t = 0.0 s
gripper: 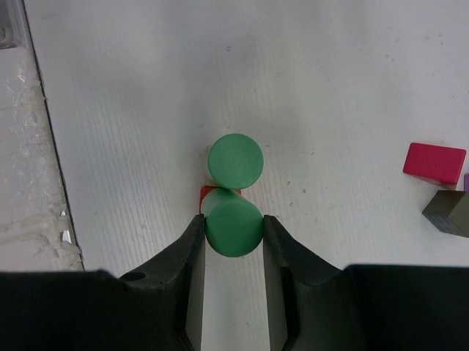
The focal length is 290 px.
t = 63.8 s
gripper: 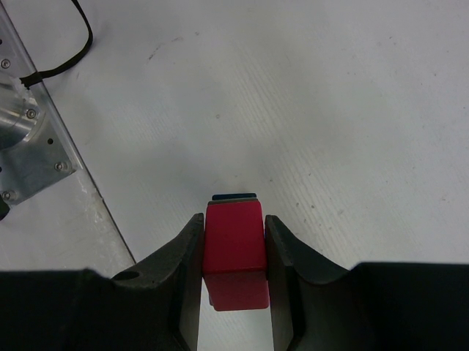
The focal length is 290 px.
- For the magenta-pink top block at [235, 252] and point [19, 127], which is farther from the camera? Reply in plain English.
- Probably point [19, 127].
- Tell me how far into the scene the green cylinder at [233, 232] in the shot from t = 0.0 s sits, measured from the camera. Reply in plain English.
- About 5.5 in from the camera.
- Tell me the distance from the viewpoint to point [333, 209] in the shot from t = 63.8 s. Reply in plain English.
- I'd estimate 11.5 in.
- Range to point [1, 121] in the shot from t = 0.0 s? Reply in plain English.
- It's about 8.1 in away.
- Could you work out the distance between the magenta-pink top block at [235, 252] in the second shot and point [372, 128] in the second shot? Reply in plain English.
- Roughly 9.3 in in a straight line.
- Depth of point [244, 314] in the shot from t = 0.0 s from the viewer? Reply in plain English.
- Depth: 9.4 in.
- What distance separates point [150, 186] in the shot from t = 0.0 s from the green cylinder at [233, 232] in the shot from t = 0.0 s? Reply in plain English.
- Around 4.4 in, point to point.
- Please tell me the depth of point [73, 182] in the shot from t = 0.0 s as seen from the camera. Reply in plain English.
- Roughly 8.5 in from the viewpoint.
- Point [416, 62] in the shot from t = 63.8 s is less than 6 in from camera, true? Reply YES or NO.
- NO
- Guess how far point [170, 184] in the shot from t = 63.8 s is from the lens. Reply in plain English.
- Close to 11.7 in.
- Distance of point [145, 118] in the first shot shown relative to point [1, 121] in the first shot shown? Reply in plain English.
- ~3.9 in
